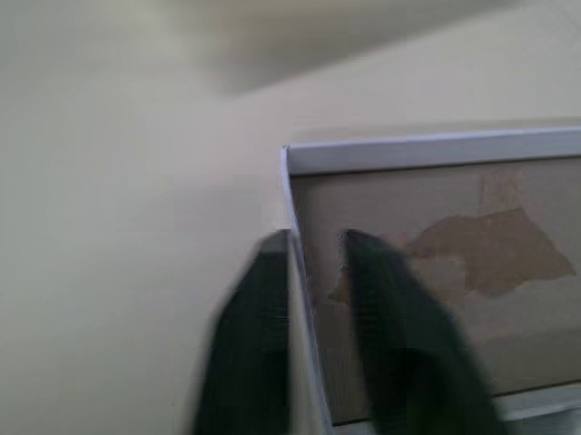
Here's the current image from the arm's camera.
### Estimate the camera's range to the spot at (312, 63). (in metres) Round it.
0.17 metres

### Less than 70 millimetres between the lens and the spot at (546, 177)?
nope

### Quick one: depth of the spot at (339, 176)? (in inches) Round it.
5 inches

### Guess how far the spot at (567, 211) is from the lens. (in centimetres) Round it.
15 centimetres

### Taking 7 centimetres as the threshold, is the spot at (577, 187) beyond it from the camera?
yep

